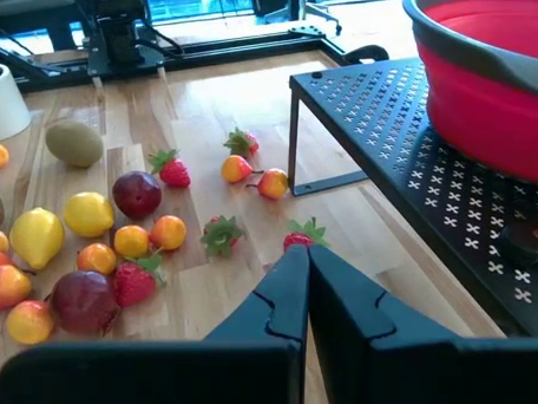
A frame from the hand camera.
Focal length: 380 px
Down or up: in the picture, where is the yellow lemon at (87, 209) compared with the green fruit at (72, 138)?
down
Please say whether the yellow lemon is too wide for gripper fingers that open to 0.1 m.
no
